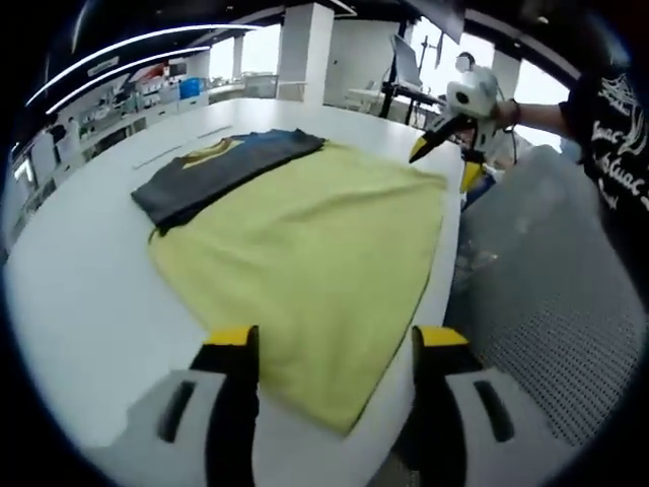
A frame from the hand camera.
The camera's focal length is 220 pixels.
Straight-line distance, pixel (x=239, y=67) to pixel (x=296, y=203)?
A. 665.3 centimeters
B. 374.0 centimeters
A.
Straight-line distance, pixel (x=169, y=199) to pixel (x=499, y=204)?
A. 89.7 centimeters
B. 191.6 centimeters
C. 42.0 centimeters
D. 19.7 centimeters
C.
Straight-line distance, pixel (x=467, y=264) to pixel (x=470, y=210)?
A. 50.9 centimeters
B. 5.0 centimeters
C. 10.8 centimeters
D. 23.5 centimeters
C.
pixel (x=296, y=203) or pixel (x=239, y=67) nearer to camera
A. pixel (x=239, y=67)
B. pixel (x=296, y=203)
B.
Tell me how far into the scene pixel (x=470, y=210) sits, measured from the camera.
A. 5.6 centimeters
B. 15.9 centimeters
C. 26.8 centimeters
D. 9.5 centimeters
C.
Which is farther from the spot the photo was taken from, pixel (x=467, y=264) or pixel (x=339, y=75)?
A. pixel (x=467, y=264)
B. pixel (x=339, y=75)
B.
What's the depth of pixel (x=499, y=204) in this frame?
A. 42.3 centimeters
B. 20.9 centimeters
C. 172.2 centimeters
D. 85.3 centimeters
B.
